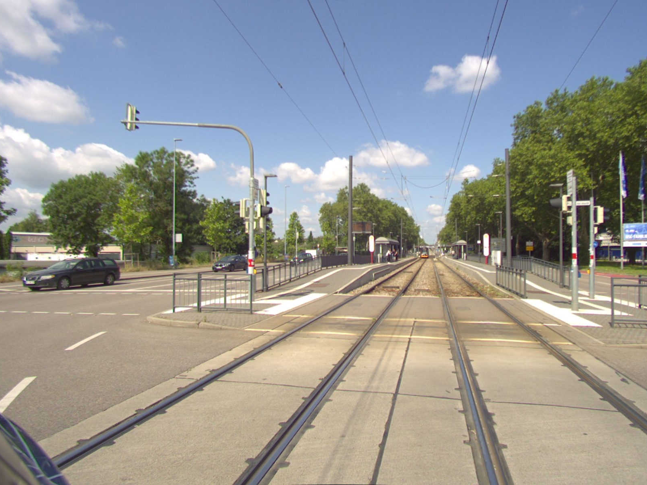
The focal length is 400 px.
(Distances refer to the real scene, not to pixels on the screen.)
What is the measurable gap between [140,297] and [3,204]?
1578 centimetres

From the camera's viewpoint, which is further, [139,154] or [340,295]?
[139,154]

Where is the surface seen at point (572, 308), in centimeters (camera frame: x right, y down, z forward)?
(693, 178, 1091)

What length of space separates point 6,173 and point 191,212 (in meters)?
37.3

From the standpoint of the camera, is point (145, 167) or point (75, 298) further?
point (145, 167)

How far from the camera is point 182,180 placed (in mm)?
58642

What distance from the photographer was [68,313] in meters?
11.4

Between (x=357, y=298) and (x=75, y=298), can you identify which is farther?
(x=75, y=298)

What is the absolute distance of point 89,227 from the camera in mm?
60489

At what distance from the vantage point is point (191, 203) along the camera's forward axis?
64.1 m

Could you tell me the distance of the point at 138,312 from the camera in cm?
1131

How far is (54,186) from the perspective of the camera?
190 ft

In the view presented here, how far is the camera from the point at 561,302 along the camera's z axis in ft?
39.9

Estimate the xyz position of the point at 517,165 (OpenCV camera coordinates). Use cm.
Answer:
(2394, -927, 4853)

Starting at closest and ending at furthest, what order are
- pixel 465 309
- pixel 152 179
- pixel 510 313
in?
1. pixel 510 313
2. pixel 465 309
3. pixel 152 179

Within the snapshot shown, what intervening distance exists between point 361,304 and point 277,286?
690cm

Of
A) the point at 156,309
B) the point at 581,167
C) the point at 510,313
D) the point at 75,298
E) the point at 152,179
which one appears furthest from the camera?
the point at 152,179

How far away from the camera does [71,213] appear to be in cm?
5631

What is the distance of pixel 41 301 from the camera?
1483cm

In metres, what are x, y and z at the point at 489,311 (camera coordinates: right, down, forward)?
(4.32, 1.73, 10.31)

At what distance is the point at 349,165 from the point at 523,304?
71.0ft

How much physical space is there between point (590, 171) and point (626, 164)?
3793mm

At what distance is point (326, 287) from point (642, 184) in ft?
124
